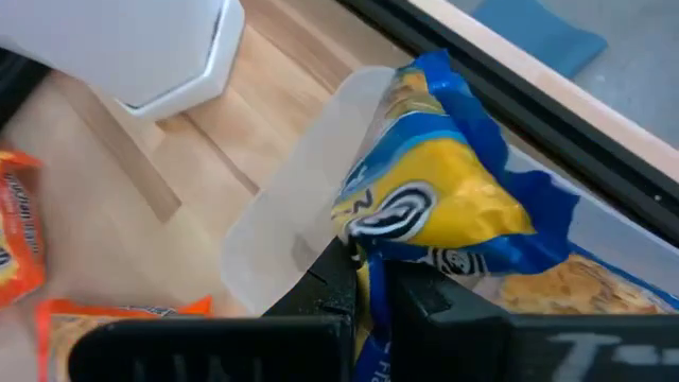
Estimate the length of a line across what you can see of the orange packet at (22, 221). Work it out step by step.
True size ~ 11.9 cm
Edges: (22, 153), (22, 296)
Size in the image = 296 - 153 = 143 px
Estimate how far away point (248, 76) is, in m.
0.253
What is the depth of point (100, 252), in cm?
26.7
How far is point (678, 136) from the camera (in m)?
0.178
